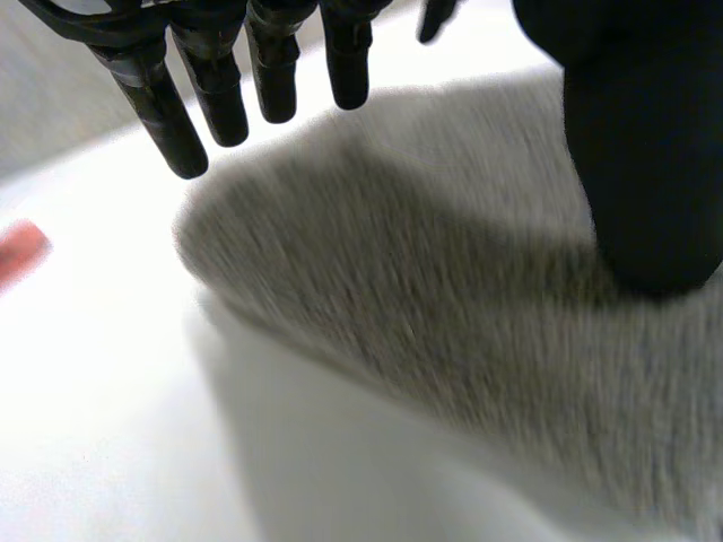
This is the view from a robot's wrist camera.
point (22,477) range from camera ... 163 mm
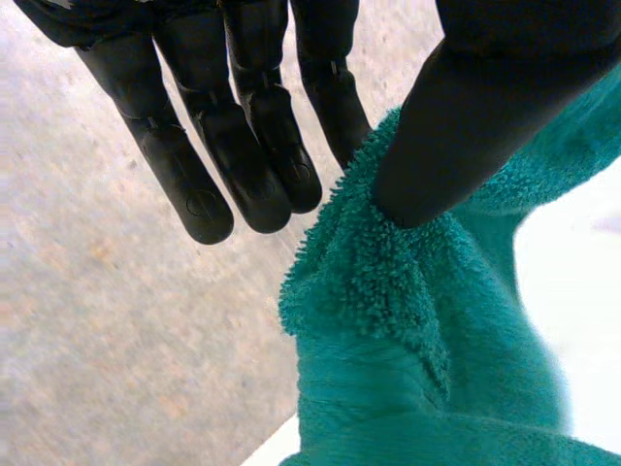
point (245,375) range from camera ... 630 mm
